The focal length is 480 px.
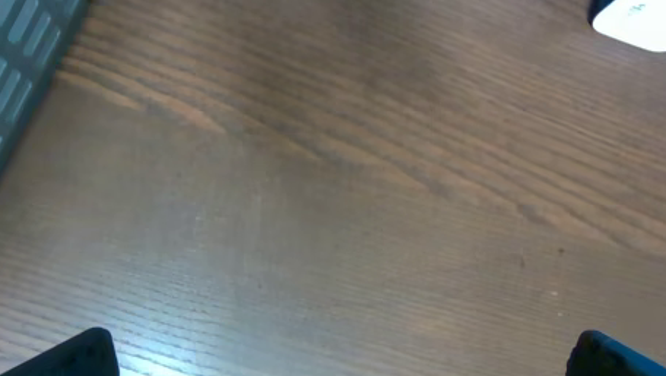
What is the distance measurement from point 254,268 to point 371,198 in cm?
10.4

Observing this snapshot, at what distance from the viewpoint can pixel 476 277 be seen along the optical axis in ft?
1.26

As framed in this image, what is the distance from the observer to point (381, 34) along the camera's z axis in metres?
0.38

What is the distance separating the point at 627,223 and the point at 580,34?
0.17m

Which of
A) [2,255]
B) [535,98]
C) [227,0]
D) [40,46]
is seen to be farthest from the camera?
[535,98]

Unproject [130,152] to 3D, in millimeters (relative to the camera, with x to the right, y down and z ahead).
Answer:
(-143, -25, 337)

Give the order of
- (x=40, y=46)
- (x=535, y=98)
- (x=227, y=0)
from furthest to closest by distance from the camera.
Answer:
(x=535, y=98), (x=227, y=0), (x=40, y=46)

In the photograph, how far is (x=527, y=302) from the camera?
392 mm

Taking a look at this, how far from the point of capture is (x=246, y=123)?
355 millimetres

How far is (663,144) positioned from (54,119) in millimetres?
513

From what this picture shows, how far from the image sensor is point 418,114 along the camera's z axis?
38.5 centimetres

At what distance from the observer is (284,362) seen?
0.35 metres

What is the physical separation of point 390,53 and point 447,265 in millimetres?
177

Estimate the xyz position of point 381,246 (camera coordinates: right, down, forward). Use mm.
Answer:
(38, 46, 370)

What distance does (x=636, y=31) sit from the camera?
1.361ft

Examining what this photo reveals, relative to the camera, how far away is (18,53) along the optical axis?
24.7cm

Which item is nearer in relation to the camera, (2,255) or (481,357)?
(2,255)

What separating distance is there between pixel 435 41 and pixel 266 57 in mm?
141

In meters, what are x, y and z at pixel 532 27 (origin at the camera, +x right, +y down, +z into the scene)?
(0.176, -0.142, 0.414)

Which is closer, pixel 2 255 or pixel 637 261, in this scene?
pixel 2 255

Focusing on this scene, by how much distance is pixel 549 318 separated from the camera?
15.58 inches

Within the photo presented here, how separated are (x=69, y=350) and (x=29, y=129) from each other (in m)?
0.29

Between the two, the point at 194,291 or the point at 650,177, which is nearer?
the point at 194,291
